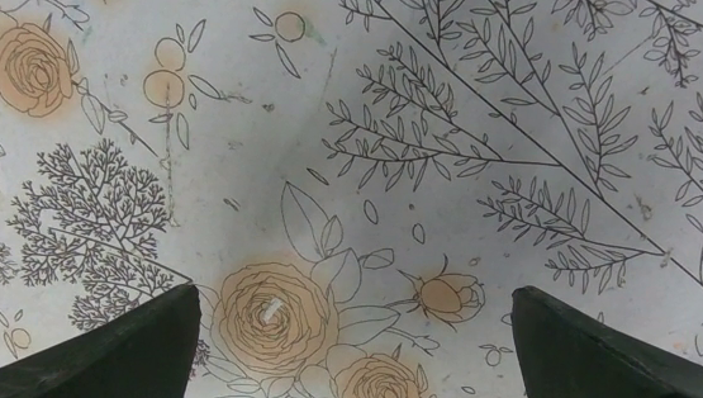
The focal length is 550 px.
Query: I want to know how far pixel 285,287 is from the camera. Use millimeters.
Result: 172
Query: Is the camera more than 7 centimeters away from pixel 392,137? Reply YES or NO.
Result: YES
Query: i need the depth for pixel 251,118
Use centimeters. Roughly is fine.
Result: 16
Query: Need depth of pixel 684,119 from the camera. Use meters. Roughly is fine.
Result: 0.15
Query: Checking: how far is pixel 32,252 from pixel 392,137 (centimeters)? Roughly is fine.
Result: 12
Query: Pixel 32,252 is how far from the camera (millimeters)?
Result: 181
